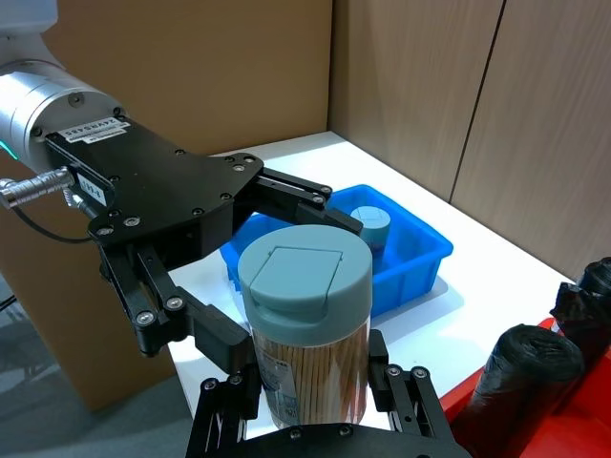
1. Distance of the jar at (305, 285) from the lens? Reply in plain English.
The photo places the jar at (305, 285) at a depth of 11.6 centimetres.
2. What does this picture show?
It shows a robot arm with a black gripper near a container of toothpicks, with a blue bin on a white table and a red bin holding black rolls.
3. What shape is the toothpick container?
Roughly cylindrical
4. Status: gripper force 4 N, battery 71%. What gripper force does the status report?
The gripper force is reported as 4 N.
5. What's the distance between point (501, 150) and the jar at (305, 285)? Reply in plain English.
The distance from point (501, 150) to the jar at (305, 285) is 53.1 centimetres.
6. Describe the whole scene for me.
A black robot gripper on a white and silver arm reaches over a white table, with a clear container of toothpicks with a blue-green lid close to the camera. Behind it on the table is a blue plastic bin with another blue-green lidded container inside. On the right, rolls of black plastic sit in a red bin, and there are wood-grain panels in the background.
